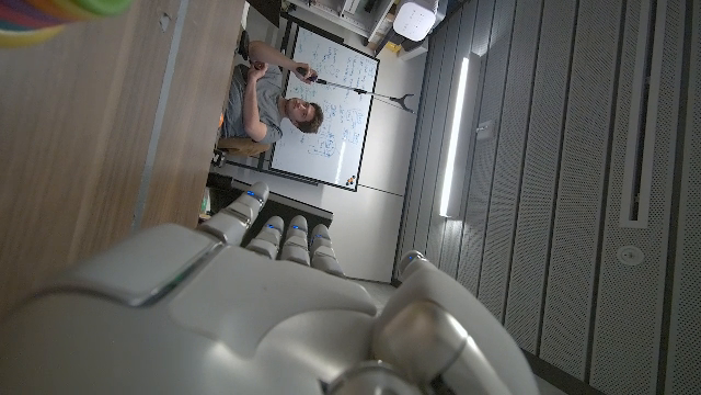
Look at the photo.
The surface at 598,189 appears at a camera distance of 3.7 ft.
The z-distance from the camera to the surface at 363,37 is 8.1 ft.
Seen from the camera, the surface at 444,83 lies further off than the surface at 164,164 by about 6.9 ft.
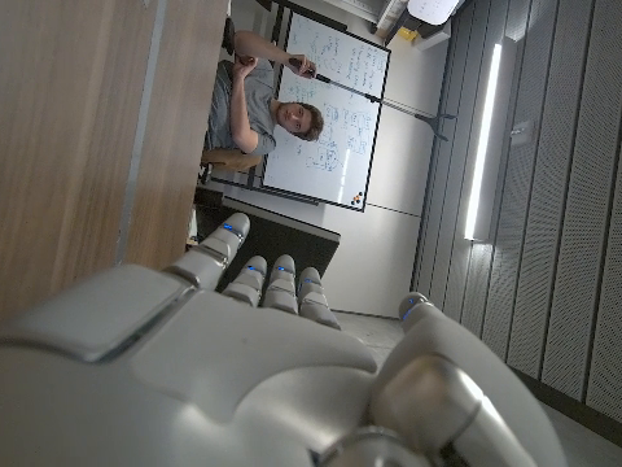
The surface at 101,227 appears at a camera distance of 0.8 ft.
The z-distance from the camera to the surface at 377,243 is 8.3 ft.
Seen from the camera, the surface at 603,103 lies further off than the surface at 9,288 by about 3.4 ft.
